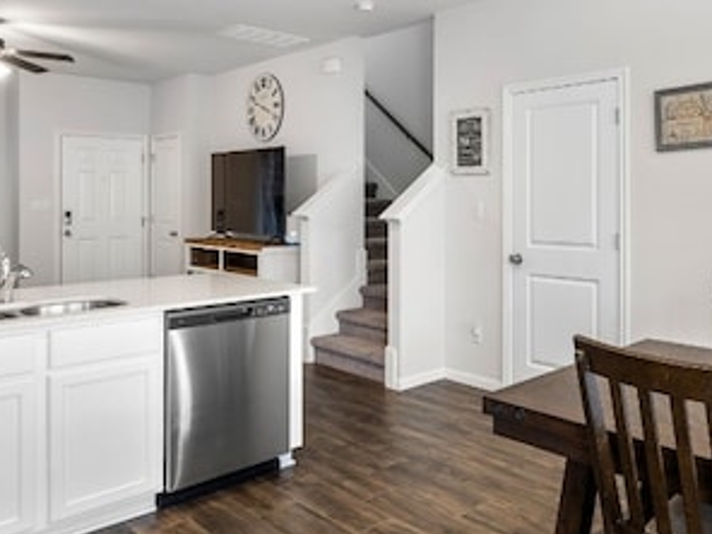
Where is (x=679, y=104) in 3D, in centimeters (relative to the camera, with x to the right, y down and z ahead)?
(169, -85, 327)

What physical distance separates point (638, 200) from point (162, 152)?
5.94 m

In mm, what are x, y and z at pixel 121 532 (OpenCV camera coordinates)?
(-884, 1018, 2894)

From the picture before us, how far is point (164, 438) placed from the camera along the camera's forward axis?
3.03 meters

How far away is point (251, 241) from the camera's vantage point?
6.17 m

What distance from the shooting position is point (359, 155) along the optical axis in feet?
18.6

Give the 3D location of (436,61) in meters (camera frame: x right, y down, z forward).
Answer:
(0.59, -1.47, 4.65)

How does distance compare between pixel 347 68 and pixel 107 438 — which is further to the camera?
pixel 347 68

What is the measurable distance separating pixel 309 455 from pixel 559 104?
7.95 feet

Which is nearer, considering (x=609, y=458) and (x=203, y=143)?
(x=609, y=458)

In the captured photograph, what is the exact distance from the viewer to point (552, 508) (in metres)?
2.83

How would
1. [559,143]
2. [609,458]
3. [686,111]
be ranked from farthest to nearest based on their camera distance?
[559,143] > [686,111] > [609,458]

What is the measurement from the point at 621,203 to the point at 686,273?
53cm

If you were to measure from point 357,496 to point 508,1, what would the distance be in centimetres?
305

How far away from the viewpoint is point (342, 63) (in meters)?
5.60

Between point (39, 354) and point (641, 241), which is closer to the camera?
point (39, 354)

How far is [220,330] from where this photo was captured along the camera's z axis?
3.11 metres

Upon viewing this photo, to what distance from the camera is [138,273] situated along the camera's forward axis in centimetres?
836

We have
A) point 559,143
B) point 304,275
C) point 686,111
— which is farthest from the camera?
point 304,275

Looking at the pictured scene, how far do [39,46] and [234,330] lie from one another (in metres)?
4.32

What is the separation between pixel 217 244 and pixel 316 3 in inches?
99.0

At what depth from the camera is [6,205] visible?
771 centimetres

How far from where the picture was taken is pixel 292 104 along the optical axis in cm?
623
